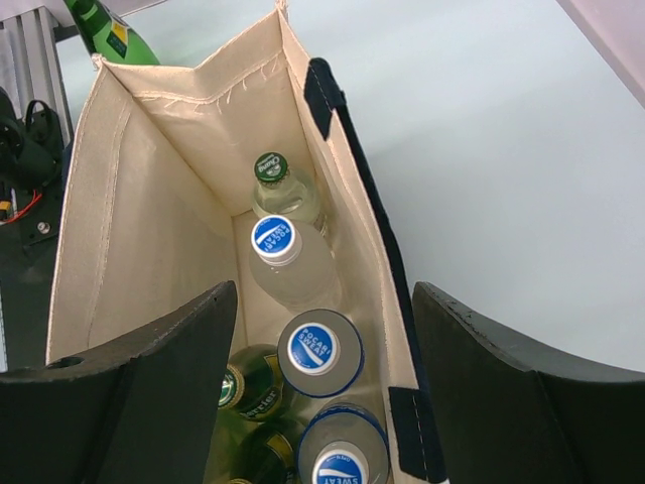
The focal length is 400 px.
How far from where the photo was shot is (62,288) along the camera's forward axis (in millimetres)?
209

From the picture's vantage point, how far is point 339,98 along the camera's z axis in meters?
0.227

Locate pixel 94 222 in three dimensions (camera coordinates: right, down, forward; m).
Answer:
(-0.140, -0.013, 0.235)

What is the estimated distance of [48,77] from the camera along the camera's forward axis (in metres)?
0.578

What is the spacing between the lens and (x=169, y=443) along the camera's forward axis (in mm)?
88

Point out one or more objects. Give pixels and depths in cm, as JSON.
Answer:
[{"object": "green bottle", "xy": [252, 387], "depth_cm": 28.8}, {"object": "held perrier bottle", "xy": [111, 30], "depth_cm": 46.5}, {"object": "white-and-blue cap", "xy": [274, 237], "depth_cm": 25.6}, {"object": "green-capped bottle", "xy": [269, 168], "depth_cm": 31.5}]

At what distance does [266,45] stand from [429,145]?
28.7 centimetres

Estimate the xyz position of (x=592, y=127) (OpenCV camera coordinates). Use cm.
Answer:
(32.8, -14.5, 48.2)

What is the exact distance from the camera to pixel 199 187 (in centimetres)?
38.4

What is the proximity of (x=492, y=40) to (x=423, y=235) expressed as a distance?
0.301 meters

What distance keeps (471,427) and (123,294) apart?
222 millimetres

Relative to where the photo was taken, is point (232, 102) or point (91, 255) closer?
point (91, 255)

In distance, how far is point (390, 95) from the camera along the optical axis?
52.2cm

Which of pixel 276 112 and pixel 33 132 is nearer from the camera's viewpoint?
pixel 276 112

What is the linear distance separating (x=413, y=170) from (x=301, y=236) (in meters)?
0.258

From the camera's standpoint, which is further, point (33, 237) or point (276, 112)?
point (33, 237)

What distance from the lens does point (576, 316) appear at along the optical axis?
1.368 feet

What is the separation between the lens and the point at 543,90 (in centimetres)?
50.4
